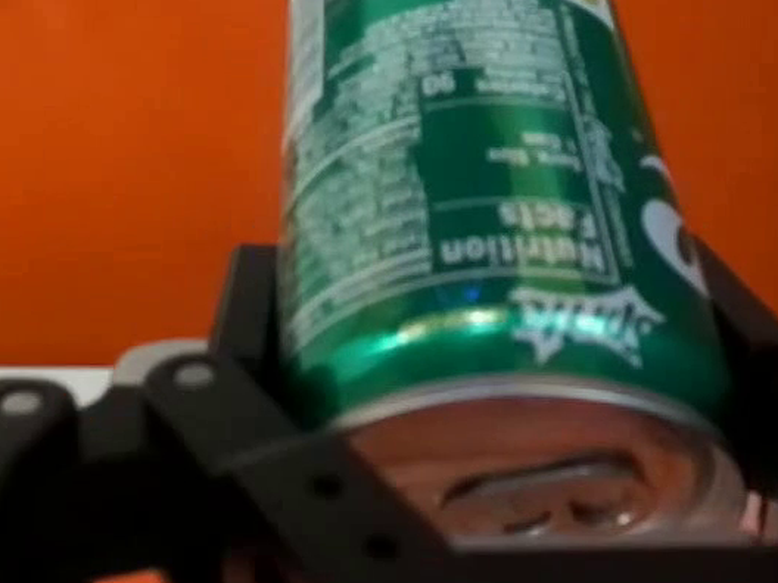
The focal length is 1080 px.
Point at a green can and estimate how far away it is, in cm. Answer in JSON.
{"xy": [500, 345], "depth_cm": 11.4}
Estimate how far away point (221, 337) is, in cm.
13.4
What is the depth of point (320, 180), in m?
0.142
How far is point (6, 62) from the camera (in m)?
0.740
